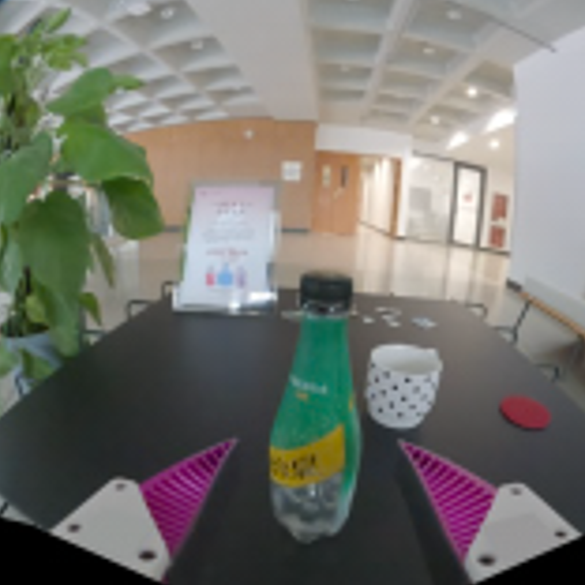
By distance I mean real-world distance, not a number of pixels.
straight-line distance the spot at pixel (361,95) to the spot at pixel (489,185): 4.15 meters
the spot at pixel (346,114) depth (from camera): 6.54 meters
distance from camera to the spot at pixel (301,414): 0.18 meters
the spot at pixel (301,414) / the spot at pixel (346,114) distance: 7.65 meters
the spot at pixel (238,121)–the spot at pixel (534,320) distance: 7.59 meters
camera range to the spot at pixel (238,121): 7.29 meters
